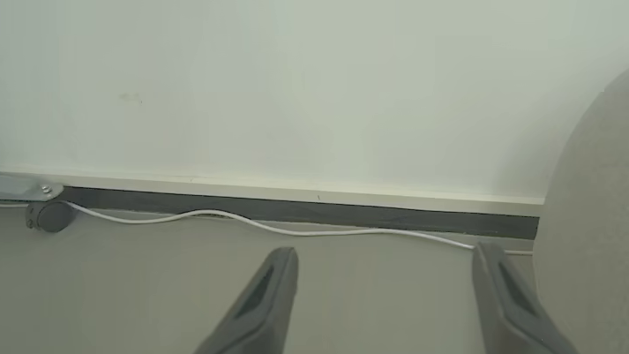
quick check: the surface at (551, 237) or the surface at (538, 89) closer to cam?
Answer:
The surface at (551, 237)
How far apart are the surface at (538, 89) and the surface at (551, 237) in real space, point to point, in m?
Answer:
0.204 m
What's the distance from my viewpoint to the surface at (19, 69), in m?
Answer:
0.698 m
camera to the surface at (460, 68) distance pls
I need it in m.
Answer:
0.511 m
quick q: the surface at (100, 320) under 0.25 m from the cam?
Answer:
No
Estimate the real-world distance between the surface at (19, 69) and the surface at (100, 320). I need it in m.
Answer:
0.380 m
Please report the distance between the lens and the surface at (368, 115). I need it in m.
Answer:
0.582 m
